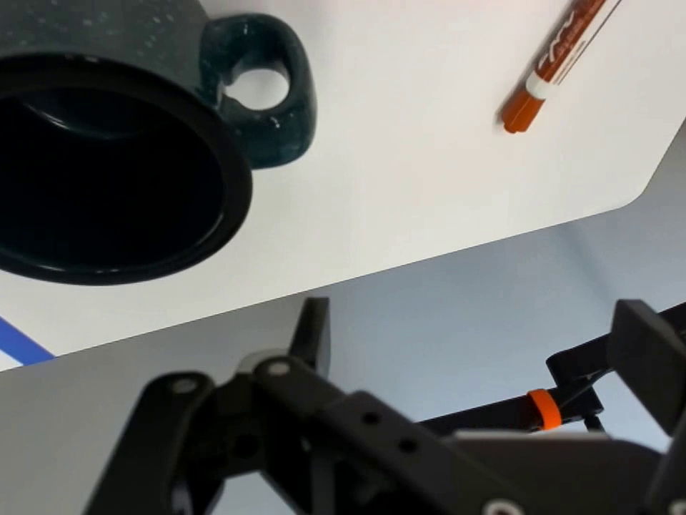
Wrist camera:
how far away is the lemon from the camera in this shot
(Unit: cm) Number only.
Not visible.

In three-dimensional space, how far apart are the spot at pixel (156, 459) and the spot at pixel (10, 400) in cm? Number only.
125.9

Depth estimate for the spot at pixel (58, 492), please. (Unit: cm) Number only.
103.9

